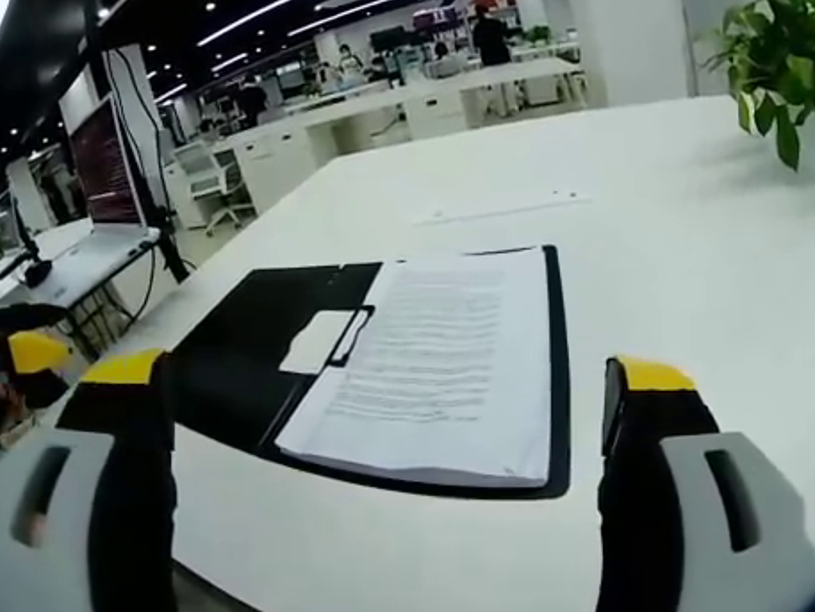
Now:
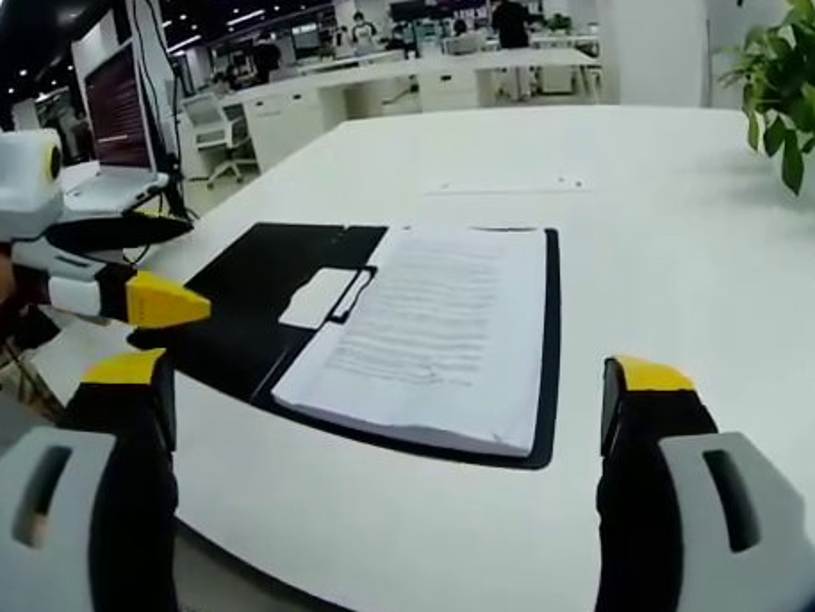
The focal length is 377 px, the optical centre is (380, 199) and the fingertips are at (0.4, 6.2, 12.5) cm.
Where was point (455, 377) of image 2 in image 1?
[461, 412]
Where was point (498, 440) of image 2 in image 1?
[510, 474]
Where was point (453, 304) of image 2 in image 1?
[454, 336]
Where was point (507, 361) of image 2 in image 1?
[514, 390]
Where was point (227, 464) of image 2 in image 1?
[234, 515]
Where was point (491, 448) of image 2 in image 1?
[503, 482]
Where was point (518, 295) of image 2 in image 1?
[520, 319]
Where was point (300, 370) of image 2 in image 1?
[302, 418]
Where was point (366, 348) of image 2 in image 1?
[367, 391]
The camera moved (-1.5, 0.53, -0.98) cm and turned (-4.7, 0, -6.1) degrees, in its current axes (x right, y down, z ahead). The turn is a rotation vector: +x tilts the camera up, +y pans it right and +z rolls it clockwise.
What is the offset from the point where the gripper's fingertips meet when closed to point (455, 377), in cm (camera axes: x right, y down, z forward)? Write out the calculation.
Same point in image 1: (461, 412)
Lens distortion: large, but it has little effect on this depth
Without the rotation = (461, 412) rotated by (4.7, 0, 6.1) degrees = (437, 380)
Disparity in x = 437 − 455 = -18 px
Pixels from centre = 437 − 380 = 57 px
Depth = (focal length × move right − pixels from centre × move ahead) ÷ disparity = (377 × (-1.5) − 57 × (-0.98)) ÷ (-18) = (-565.5 − (-55.86)) ÷ (-18) = -509.64 ÷ (-18) = 28.3 cm
Right of the camera ≈ 6.2 cm
Down from the camera ≈ 14.7 cm
From the fingertips = (right, down, depth) − fingertips = (6.2, 14.7, 28.3) − (0.4, 6.2, 12.5) = (5.8, 8.5, 15.8) cm
Between the fingers? no
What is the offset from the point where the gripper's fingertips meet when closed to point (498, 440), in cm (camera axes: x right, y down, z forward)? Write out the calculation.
Same point in image 1: (510, 474)
Lens distortion: large, but it has little effect on this depth
Without the rotation = (510, 474) rotated by (4.7, 0, 6.1) degrees = (476, 441)
Disparity in x = 476 − 498 = -22 px
Pixels from centre = 476 − 380 = 96 px
Depth = (focal length × move right − pixels from centre × move ahead) ÷ disparity = (377 × (-1.5) − 96 × (-0.98)) ÷ (-22) = (-565.5 − (-94.08)) ÷ (-22) = -471.42 ÷ (-22) = 21.4 cm
Right of the camera ≈ 8.3 cm
Down from the camera ≈ 16.7 cm
From the fingertips = (right, down, depth) − fingertips = (8.3, 16.7, 21.4) − (0.4, 6.2, 12.5) = (7.9, 10.5, 8.9) cm
Between the fingers? no
